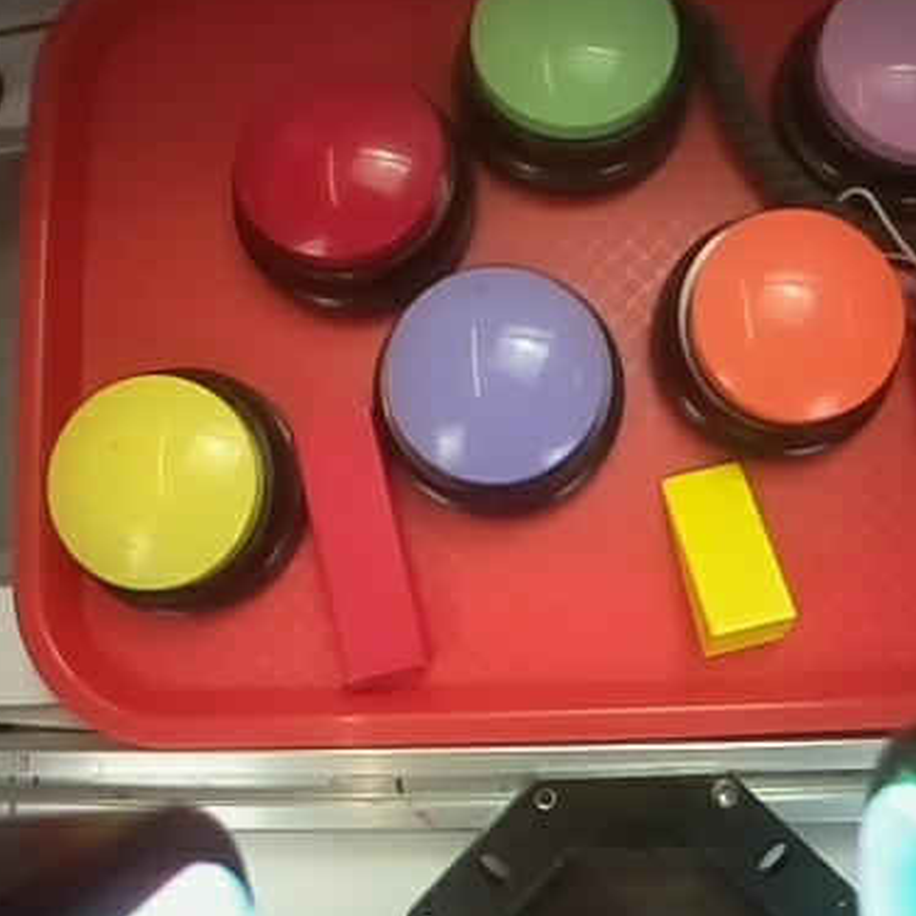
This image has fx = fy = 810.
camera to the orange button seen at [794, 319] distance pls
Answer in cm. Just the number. 27
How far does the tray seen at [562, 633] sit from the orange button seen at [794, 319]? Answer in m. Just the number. 0.14
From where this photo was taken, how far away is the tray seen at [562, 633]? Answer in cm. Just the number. 31
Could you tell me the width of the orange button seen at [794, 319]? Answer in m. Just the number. 0.07
